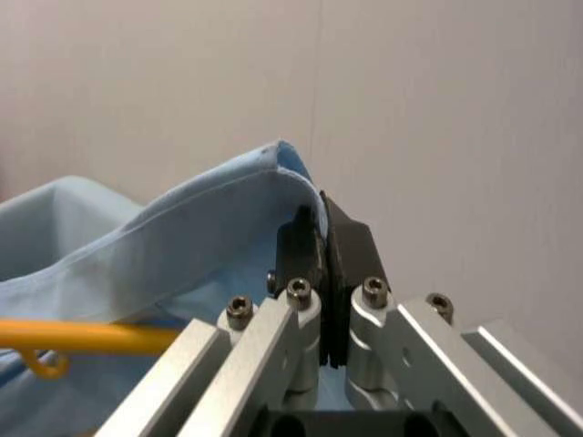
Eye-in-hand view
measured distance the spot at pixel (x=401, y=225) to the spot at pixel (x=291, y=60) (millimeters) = 322
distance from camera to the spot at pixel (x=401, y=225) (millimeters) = 506
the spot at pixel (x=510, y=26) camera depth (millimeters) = 395
